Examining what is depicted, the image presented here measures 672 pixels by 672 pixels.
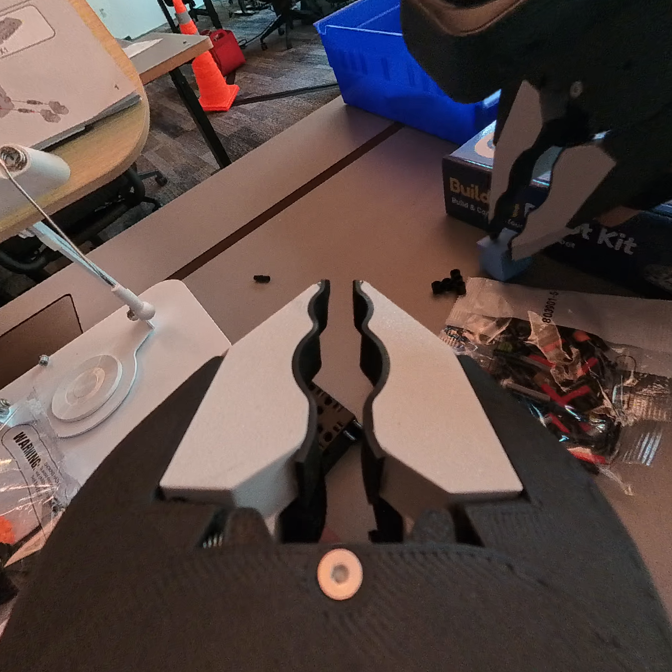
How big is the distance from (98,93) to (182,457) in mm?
213

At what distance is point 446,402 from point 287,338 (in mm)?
46

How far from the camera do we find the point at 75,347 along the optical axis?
1.173 feet

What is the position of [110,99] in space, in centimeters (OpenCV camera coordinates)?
(-11.8, -12.5, 18.8)

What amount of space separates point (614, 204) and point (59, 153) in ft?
0.904

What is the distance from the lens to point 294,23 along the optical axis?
375.5 cm

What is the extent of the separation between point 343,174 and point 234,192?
0.148 m

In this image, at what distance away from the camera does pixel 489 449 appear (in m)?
0.071

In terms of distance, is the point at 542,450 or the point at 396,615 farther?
the point at 542,450

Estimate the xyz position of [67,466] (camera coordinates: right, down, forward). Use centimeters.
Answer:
(-19.9, 9.6, 27.6)

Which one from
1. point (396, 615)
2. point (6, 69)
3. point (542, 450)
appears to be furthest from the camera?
point (6, 69)

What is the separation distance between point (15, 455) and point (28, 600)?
28.6 cm

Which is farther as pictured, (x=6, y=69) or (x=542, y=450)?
(x=6, y=69)

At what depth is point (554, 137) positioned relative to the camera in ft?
0.610

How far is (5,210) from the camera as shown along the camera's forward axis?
0.581 ft

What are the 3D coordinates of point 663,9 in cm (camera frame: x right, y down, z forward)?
(10.9, -10.9, 11.4)

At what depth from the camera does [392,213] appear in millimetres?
351

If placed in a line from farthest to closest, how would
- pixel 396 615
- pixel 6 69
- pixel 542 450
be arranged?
pixel 6 69 > pixel 542 450 > pixel 396 615

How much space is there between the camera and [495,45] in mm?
95

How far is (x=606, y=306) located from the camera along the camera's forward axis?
224 millimetres

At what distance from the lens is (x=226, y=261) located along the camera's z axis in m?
0.381

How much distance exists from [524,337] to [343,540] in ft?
0.538
